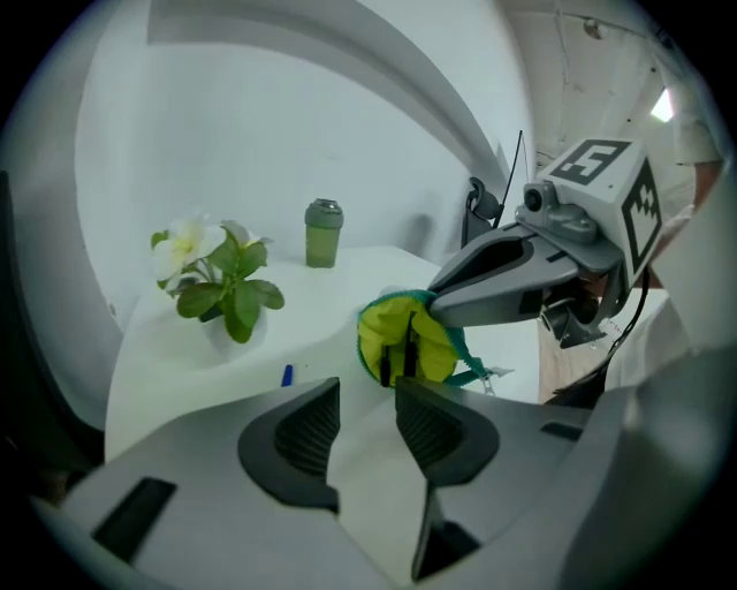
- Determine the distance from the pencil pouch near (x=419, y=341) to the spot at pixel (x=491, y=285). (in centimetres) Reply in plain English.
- distance from the pencil pouch near (x=419, y=341) to the spot at pixel (x=491, y=285) is roughly 7.7 cm
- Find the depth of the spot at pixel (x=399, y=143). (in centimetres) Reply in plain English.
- The z-distance from the camera to the spot at pixel (x=399, y=143) is 56.8 cm.
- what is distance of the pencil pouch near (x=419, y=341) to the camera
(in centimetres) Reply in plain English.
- The depth at the pencil pouch near (x=419, y=341) is 14.7 cm.
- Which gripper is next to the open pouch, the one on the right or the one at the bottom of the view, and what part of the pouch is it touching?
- The gripper on the right is holding the pouch by its upper rim.
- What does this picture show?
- A wide-angle view over a gripper's jaws shows a white table with a flowering plant, a shaker bottle, a small blue item and a yellow-lined zip pouch held by a second gripper.
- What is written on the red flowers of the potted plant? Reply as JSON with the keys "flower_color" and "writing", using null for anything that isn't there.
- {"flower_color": "white", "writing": null}
